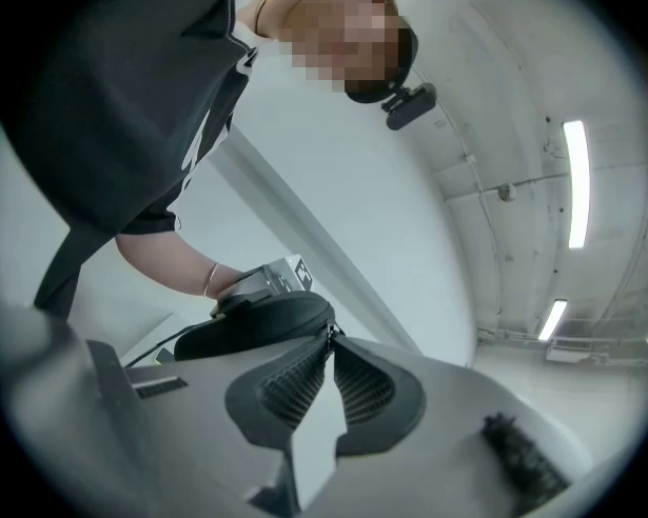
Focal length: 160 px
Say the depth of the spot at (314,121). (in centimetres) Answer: 78.7 centimetres
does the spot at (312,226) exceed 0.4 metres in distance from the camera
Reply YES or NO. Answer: YES
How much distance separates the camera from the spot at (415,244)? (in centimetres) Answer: 118.0 centimetres
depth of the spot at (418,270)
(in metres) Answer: 1.188 metres
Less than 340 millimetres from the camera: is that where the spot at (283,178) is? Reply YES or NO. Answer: NO
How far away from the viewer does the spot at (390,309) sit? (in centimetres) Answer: 98.4 centimetres
